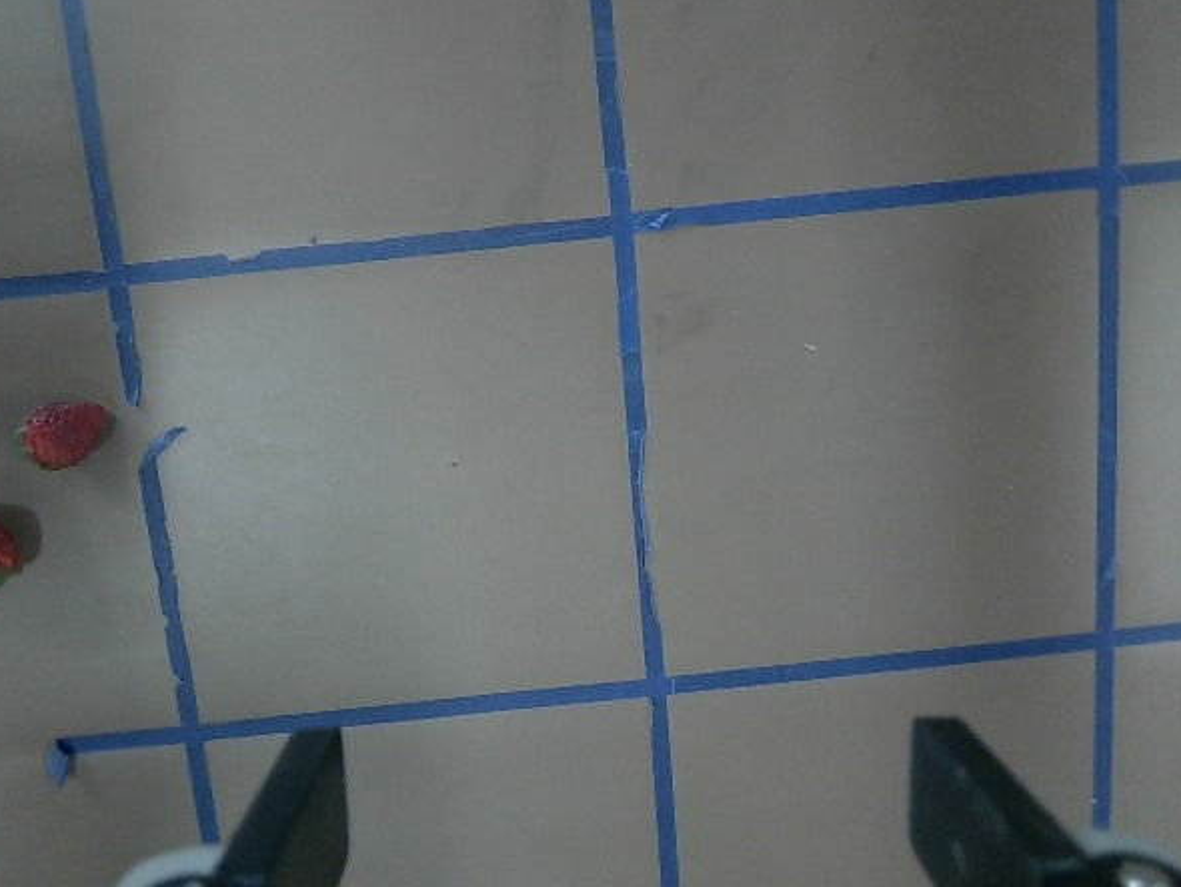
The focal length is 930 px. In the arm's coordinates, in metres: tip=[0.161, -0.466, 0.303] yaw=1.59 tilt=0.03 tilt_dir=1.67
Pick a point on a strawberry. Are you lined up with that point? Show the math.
Strawberry: at (61, 435)
Spot straight below the gripper: (566, 463)
Error right in the picture ≈ -0.236 m
Error up in the picture ≈ 0.023 m
Picture right, in the arm's axes = (cos(yaw), sin(yaw)) = (cos(1.59), sin(1.59)) = (-0.019, 1.000)
Picture up, in the arm's axes = (-sin(yaw), cos(yaw)) = (-1.000, -0.019)
Move = error right × picture right + error up × picture up = -0.236 × (-0.019, 1.000) + 0.023 × (-1.000, -0.019) = (-0.019, -0.236) m
New position = tip + move = (0.161, -0.466) + (-0.019, -0.236) = (0.142, -0.702) m
Distance to move = √((-0.019)² + (-0.236)²) = 0.237 m
Lined up (within 0.02 m)? 0.237 ≥ 0.02, so no
